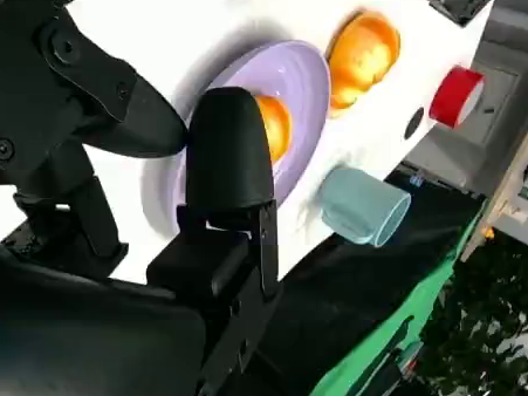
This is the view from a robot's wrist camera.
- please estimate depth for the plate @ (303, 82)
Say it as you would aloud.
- Forty centimetres
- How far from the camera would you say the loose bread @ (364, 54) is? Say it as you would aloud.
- Forty-one centimetres
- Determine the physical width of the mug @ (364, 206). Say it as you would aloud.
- Eleven centimetres
